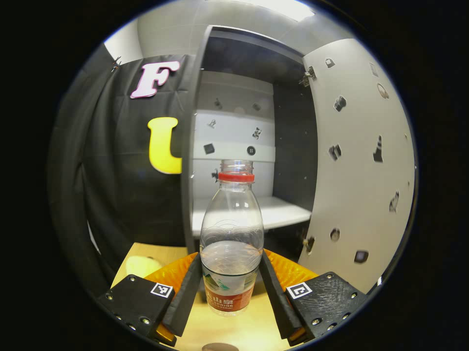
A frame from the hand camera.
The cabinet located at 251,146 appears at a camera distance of 24.8 inches.
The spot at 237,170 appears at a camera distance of 4.6 inches.
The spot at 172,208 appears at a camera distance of 27.9 inches.
